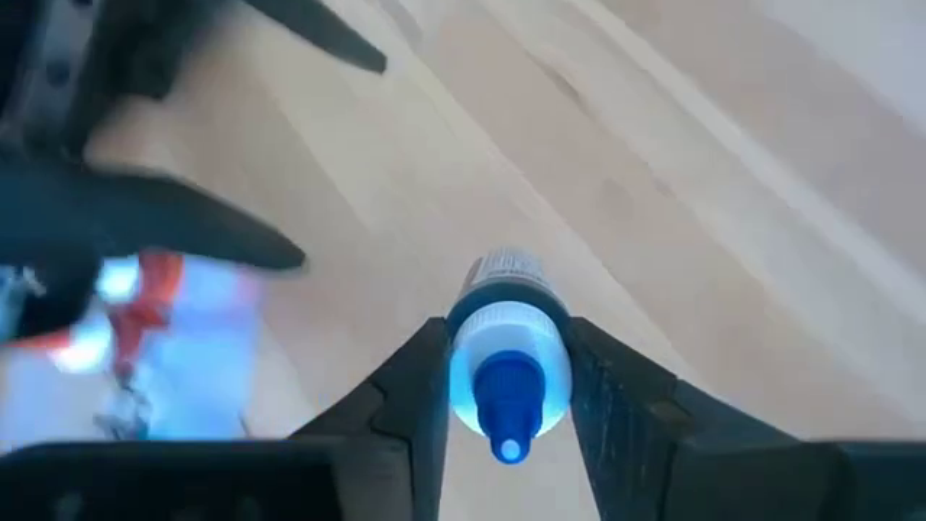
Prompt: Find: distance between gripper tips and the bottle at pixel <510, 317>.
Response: ~17 millimeters

